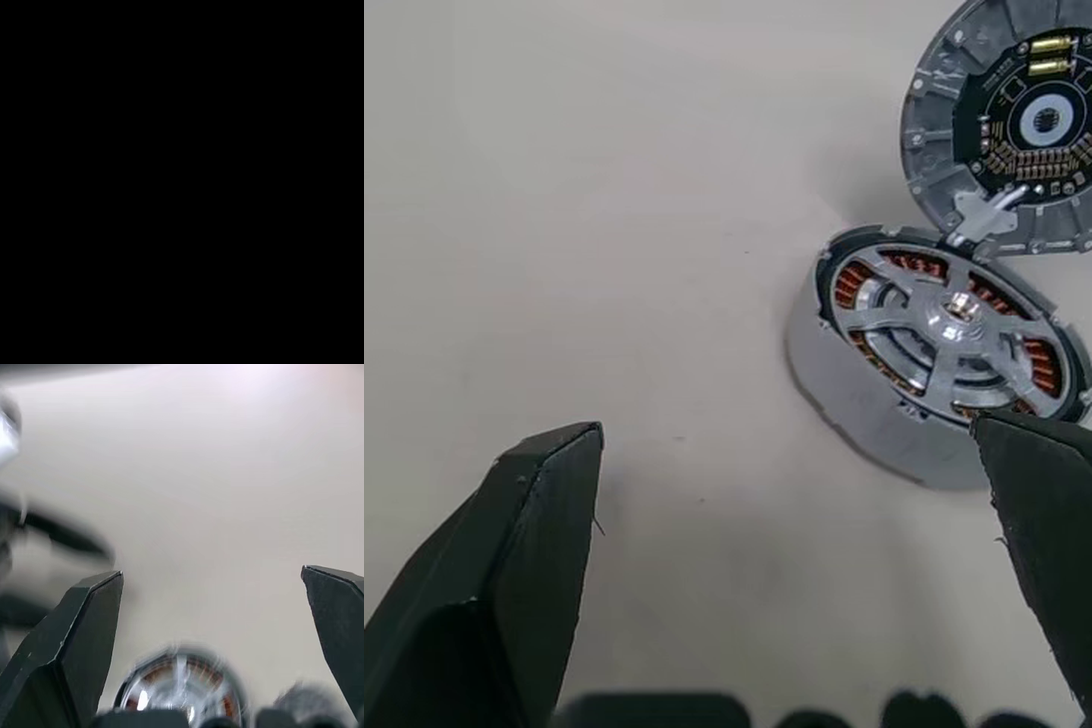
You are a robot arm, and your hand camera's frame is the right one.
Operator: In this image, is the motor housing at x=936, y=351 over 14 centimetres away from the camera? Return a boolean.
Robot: true
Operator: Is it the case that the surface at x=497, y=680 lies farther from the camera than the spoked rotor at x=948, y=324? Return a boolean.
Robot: false
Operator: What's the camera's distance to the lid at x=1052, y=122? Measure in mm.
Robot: ~191 millimetres
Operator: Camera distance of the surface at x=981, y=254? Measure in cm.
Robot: ~20.8 centimetres
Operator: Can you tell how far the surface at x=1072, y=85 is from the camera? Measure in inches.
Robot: ~7.2 inches
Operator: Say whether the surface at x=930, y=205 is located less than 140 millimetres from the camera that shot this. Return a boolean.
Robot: false
